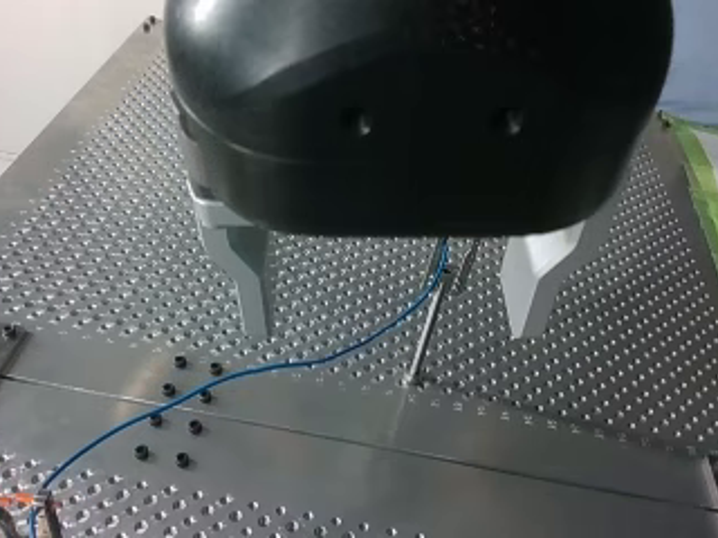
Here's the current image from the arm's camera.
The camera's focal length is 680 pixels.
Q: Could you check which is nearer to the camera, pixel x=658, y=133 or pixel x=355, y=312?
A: pixel x=355, y=312
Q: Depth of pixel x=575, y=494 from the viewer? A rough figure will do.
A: 527 millimetres
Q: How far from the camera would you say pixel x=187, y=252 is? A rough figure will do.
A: 672 millimetres
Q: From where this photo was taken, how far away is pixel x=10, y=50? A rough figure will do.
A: 1658 millimetres
